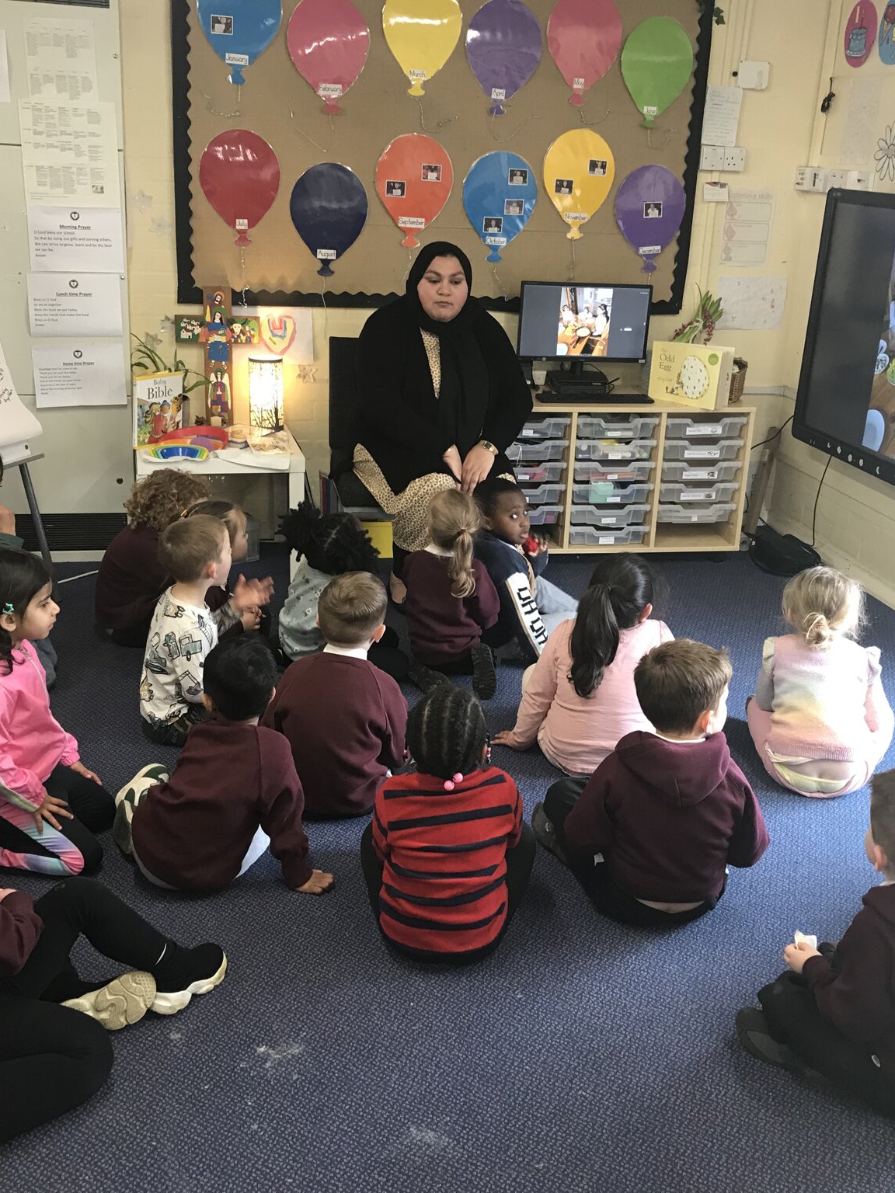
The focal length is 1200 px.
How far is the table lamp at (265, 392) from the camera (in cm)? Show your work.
Edges: (265, 354), (267, 429)
True span ≈ 28.3 cm
Span in pixels = √((267 − 265)² + (429 − 354)²) = 75 px
Depth = focal length × true span ÷ span in pixels = 1200 × 28.3 ÷ 75 = 452.8 cm
